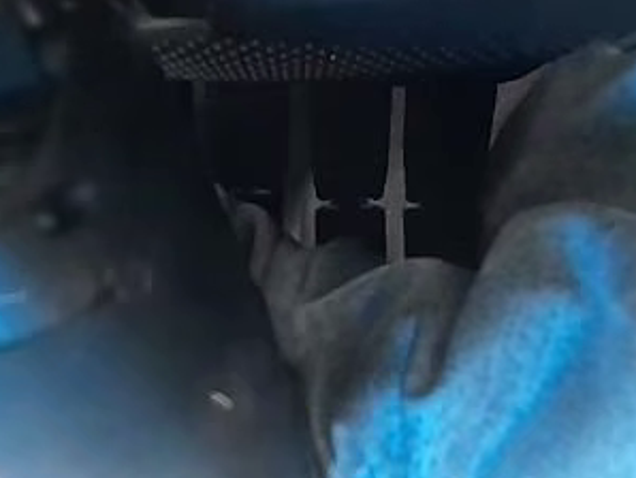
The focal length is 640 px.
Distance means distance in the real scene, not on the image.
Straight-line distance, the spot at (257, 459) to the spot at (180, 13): 5cm.
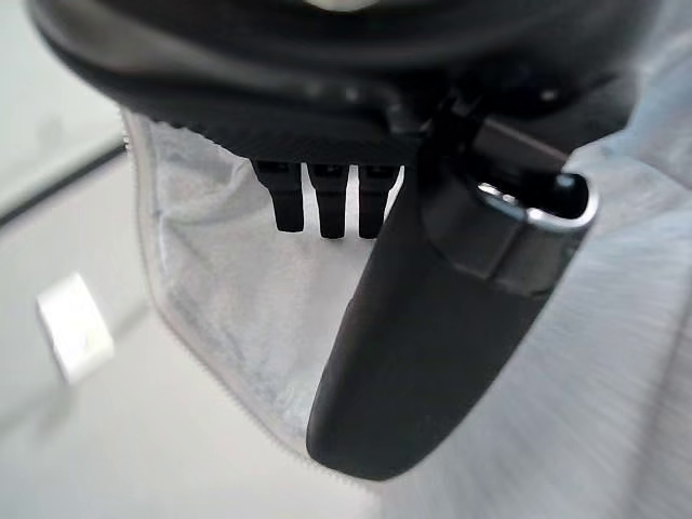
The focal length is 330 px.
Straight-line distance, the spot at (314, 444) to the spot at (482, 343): 7cm.
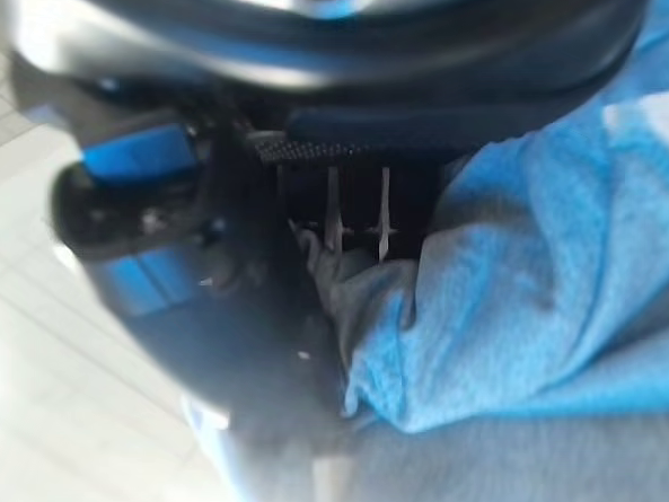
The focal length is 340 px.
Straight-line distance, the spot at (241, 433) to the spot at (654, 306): 9cm.
